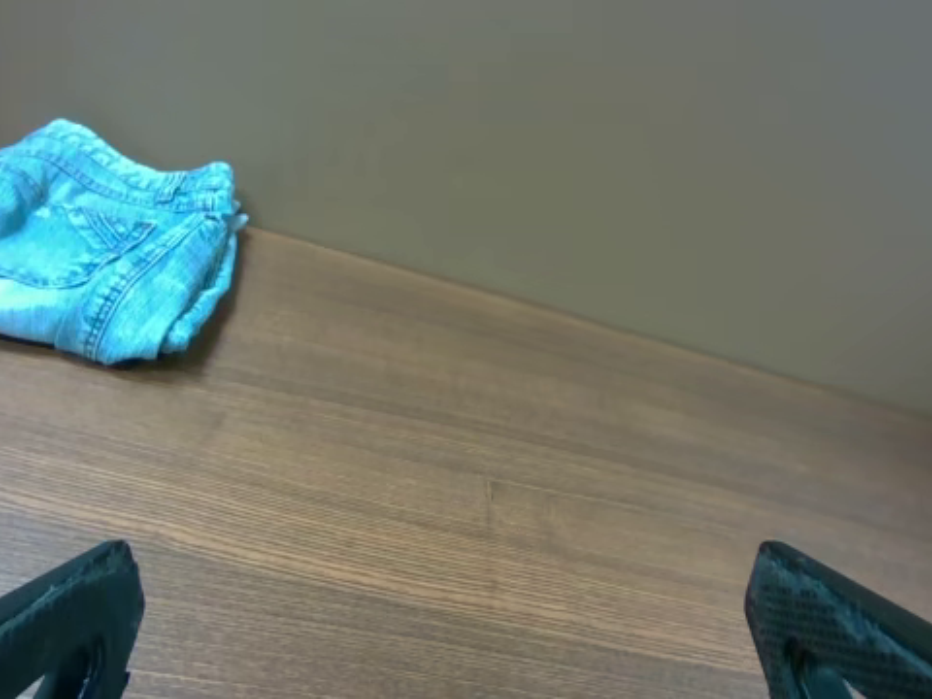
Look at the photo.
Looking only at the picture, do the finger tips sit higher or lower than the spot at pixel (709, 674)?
higher
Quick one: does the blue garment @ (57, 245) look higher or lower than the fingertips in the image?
higher
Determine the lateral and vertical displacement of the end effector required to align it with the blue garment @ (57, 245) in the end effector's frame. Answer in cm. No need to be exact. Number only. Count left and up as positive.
[26, -5]
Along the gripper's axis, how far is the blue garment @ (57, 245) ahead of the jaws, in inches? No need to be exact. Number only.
13
